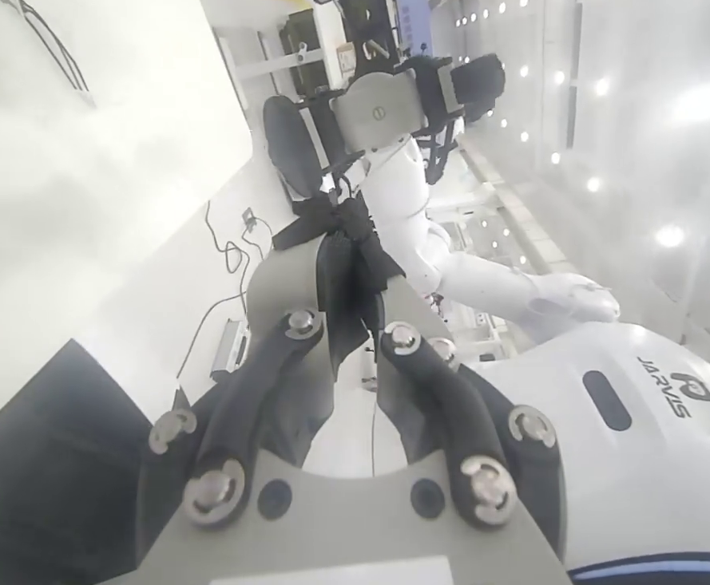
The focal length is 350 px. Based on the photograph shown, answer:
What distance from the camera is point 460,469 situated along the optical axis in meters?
0.07

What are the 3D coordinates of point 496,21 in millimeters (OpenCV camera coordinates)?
(2491, -4784, 5634)

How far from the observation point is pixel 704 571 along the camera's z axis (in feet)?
1.02

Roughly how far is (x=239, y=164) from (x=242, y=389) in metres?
0.66

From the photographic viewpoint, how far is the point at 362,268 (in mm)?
129

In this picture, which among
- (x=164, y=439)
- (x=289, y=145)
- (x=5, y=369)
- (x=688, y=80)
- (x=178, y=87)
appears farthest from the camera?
(x=688, y=80)

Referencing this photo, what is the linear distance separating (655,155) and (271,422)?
18.540 ft

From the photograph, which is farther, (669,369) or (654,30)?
(654,30)

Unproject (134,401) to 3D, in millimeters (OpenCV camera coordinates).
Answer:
(-444, 210, 764)

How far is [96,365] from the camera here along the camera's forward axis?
0.68 metres

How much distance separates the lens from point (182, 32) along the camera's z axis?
511 millimetres

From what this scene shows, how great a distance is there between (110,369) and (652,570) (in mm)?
823

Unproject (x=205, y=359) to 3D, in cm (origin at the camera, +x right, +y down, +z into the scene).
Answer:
(-62.3, 26.2, 154.9)

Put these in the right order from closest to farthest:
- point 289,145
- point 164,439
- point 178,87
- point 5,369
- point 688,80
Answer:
point 164,439
point 289,145
point 5,369
point 178,87
point 688,80

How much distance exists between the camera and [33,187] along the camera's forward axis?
30.3 cm

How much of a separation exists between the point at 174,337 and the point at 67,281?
114.8cm

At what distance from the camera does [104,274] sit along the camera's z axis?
36.7 cm

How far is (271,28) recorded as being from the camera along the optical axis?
8.415 feet

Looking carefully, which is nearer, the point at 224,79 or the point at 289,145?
the point at 289,145

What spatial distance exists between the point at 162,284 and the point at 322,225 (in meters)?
1.40

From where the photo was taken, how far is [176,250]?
4.671 feet

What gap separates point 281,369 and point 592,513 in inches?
15.34

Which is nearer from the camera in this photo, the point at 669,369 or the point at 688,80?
the point at 669,369
